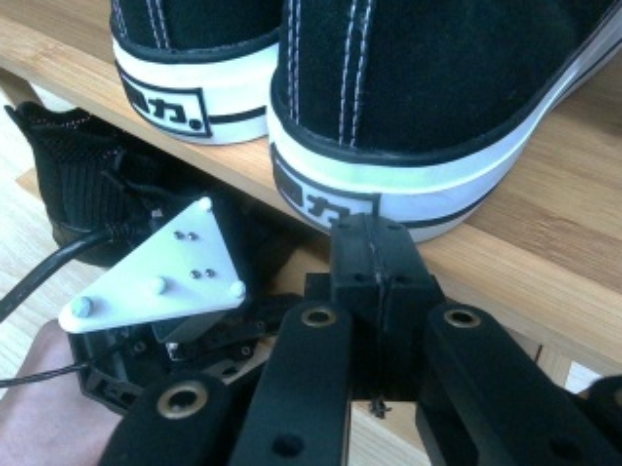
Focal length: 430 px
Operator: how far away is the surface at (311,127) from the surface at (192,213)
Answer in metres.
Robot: 0.103 metres
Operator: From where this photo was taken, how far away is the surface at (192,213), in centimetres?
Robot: 20.0 centimetres
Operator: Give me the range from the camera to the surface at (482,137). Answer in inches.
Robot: 4.3 inches
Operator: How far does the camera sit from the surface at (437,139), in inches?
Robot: 4.2 inches
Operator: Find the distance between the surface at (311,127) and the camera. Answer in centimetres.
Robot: 11.6 centimetres
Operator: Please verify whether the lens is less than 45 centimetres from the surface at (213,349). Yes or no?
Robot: yes
